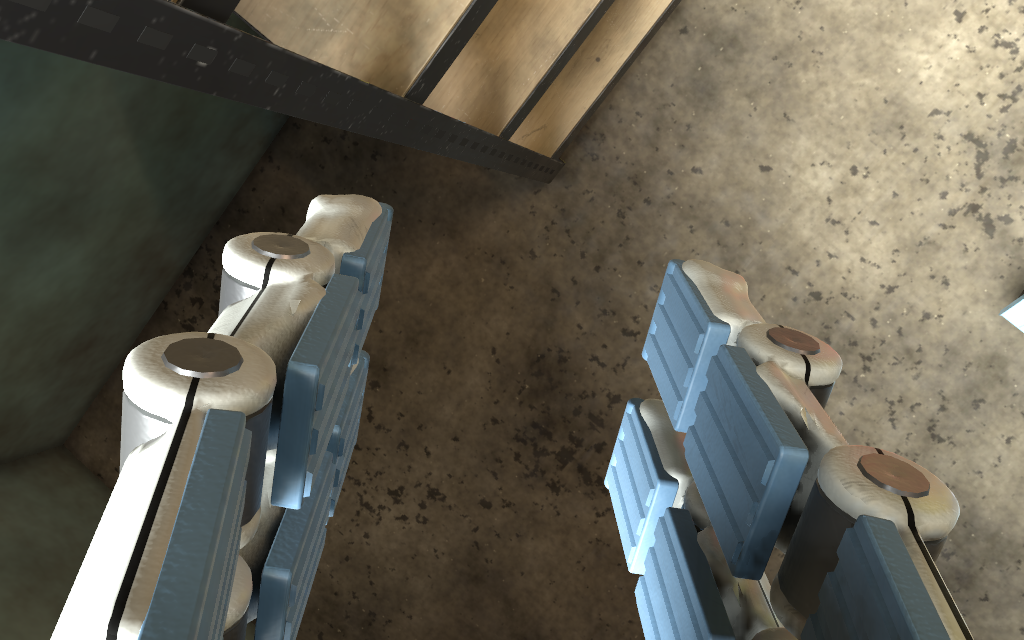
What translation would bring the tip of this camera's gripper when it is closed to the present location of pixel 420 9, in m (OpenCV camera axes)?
(-0.068, -0.248, 0.543)

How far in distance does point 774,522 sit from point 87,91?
1.100m

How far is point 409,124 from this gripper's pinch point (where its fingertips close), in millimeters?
621

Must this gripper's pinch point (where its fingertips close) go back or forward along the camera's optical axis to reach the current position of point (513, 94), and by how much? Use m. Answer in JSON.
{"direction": "forward", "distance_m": 0.834}

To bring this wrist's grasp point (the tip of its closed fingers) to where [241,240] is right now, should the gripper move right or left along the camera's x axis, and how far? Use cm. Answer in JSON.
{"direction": "left", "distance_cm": 3.6}

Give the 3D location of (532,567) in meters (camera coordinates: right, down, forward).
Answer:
(0.032, 0.391, 1.448)

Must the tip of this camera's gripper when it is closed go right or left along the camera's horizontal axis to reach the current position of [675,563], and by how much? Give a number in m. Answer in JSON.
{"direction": "right", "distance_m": 0.024}

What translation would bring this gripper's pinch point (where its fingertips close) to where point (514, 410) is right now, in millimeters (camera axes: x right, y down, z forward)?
(5, 127, 1283)

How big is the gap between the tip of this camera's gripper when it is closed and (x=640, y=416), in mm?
29

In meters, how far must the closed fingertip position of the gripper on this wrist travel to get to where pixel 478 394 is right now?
1.299

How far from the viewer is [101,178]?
1.175 m

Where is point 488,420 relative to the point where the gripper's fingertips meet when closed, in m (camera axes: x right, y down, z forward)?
(-0.036, 0.144, 1.294)

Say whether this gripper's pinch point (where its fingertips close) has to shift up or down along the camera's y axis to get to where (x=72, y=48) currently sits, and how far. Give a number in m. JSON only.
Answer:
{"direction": "up", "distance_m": 0.125}

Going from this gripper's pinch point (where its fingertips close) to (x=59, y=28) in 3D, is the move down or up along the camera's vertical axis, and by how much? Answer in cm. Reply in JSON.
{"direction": "up", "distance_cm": 12.9}

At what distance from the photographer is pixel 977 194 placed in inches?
49.25

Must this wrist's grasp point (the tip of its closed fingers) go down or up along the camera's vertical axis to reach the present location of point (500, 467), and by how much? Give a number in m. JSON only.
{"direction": "down", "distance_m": 0.218}

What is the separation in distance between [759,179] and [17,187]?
37.83 inches

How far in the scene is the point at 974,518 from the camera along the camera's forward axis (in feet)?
4.235

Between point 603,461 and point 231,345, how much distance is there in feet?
4.390

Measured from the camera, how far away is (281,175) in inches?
58.42
